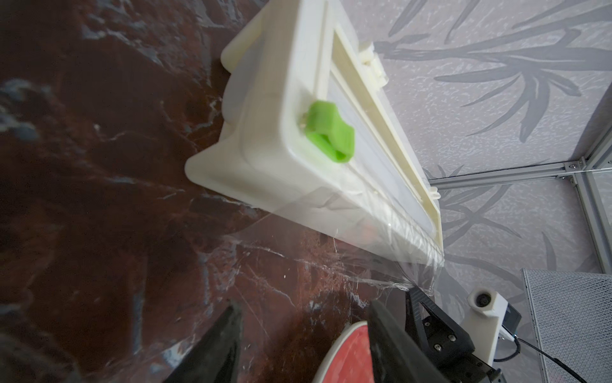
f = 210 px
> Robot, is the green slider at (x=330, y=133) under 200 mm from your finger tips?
yes
